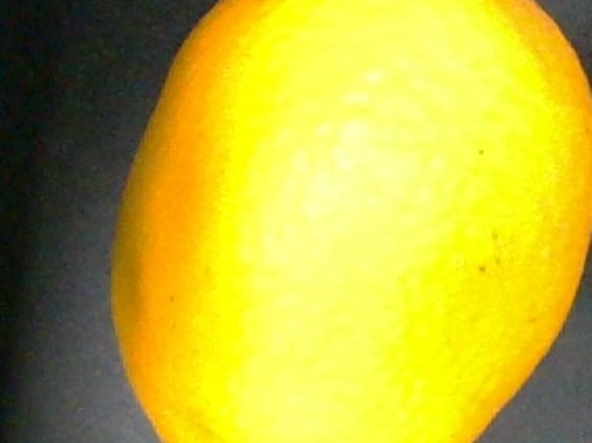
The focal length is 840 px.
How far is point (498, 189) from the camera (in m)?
0.094
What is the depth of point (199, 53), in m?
0.107
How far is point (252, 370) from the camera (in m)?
0.100
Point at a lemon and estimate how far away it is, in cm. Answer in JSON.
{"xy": [360, 212], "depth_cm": 9.2}
